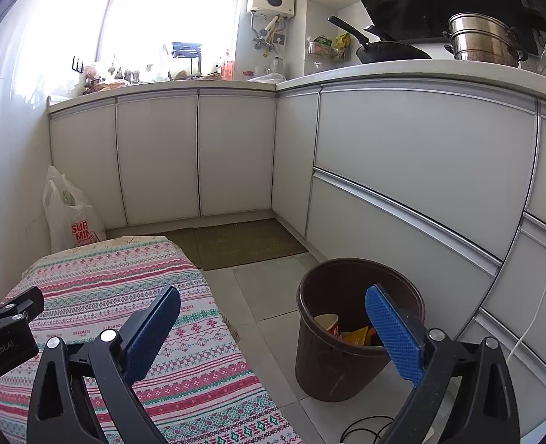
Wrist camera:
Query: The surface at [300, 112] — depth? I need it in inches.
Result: roughly 35.2 in
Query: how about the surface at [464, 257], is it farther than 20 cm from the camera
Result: yes
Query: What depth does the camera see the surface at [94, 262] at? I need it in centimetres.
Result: roughly 45.7 cm
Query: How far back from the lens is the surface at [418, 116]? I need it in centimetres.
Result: roughly 41.5 cm
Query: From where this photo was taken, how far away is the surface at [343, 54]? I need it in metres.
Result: roughly 1.184 m
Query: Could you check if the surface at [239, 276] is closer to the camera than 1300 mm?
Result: yes
